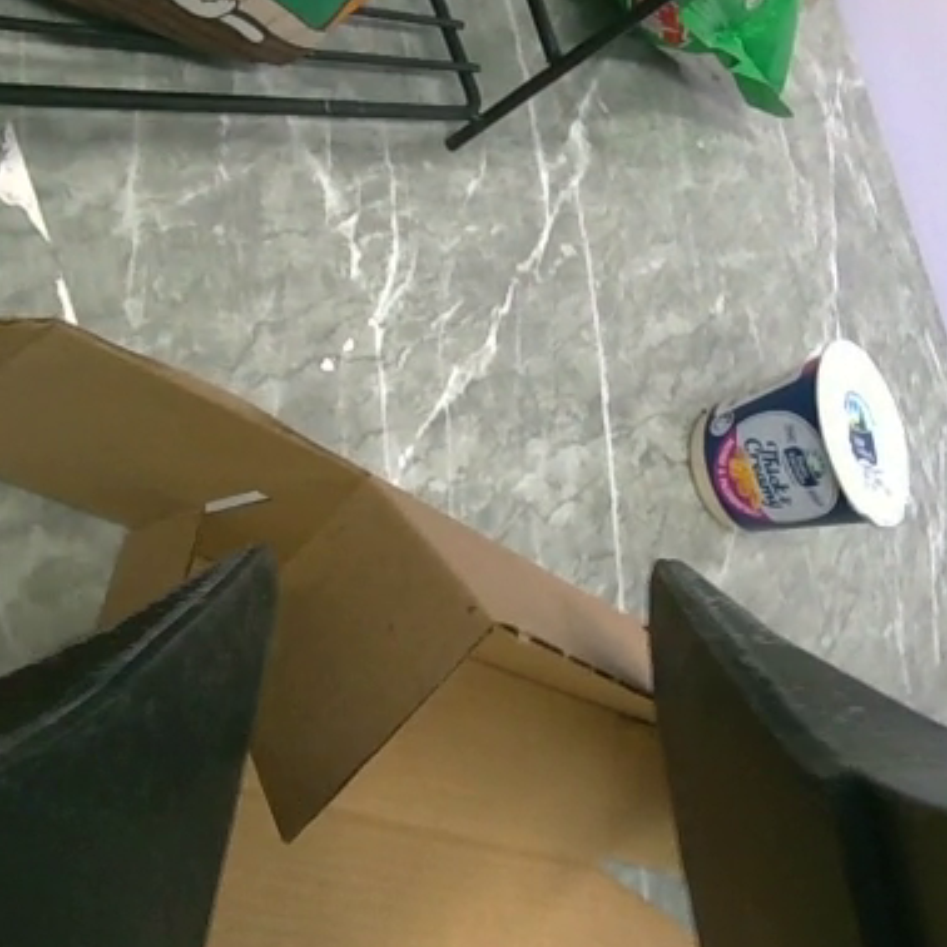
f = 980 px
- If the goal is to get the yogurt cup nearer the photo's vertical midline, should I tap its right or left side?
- Right
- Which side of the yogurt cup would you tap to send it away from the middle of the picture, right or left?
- Left
